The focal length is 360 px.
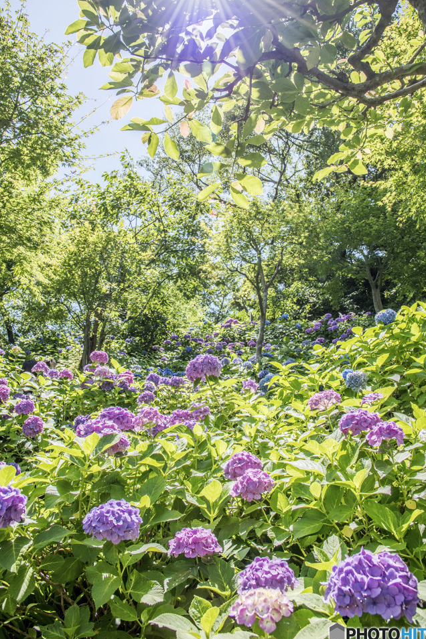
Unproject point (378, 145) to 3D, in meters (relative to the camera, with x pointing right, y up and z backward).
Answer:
(4.66, 4.91, -10.00)

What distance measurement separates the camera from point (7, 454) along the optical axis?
10.5 ft

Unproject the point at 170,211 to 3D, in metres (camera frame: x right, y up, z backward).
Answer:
(-1.47, 3.72, -12.44)

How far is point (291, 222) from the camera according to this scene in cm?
820

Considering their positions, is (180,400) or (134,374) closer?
(180,400)

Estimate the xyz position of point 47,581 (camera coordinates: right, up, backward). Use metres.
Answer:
(-0.55, -0.88, -1.24)

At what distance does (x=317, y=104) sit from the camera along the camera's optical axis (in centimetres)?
271

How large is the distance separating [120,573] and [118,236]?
737cm

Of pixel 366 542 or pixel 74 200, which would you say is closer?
pixel 366 542

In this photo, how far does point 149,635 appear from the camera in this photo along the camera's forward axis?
119 centimetres

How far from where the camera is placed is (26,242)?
10214mm

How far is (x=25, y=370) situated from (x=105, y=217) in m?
4.38

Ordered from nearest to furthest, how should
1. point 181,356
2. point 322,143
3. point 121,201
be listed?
point 181,356 < point 121,201 < point 322,143

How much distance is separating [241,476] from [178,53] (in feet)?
6.54

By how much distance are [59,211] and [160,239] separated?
381 centimetres

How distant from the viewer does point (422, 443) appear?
1404mm

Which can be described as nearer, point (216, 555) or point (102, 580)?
point (102, 580)

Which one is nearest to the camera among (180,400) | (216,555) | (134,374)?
(216,555)

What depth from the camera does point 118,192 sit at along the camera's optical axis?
1084 centimetres

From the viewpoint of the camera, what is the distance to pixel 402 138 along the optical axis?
9.15m

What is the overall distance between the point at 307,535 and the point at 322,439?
754 millimetres

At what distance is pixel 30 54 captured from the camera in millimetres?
11466

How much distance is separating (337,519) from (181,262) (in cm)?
1081
